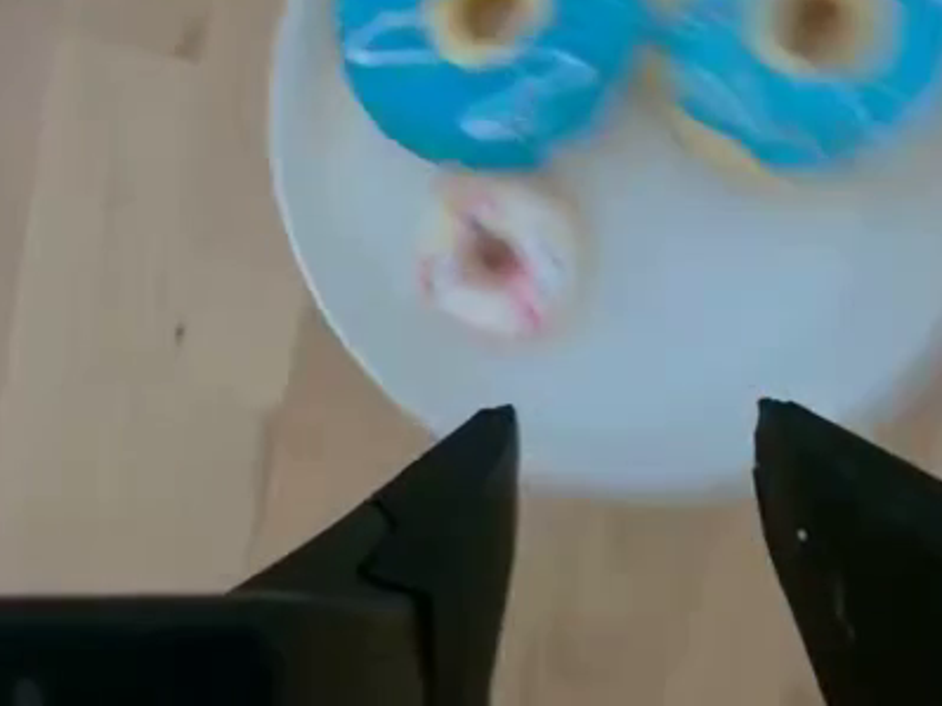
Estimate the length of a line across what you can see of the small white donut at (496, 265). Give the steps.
Physical size: about 4.1 cm
Edges: (484, 334), (515, 181)
Apparent size = sqrt((515 - 484)^2 + (334 - 181)^2) = 156 px
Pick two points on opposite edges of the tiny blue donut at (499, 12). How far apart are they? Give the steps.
Physical size: about 7.5 cm
Edges: (338, 12), (648, 12)
Apparent size = 648 - 338 = 310 px
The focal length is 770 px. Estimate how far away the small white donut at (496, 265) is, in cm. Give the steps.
Distance = focal length * physical size / apparent size = 770 * 4.1 / 156 = 20.2 cm
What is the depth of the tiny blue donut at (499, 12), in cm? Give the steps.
Distance = focal length * physical size / apparent size = 770 * 7.5 / 310 = 18.6 cm
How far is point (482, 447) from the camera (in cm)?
8.9
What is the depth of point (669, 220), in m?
0.22
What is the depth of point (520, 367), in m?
0.22
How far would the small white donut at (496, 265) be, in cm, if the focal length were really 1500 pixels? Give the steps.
Distance = focal length * physical size / apparent size = 1500 * 4.1 / 156 = 39.4 cm
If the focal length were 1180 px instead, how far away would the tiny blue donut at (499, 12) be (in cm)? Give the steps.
Distance = focal length * physical size / apparent size = 1180 * 7.5 / 310 = 28.5 cm
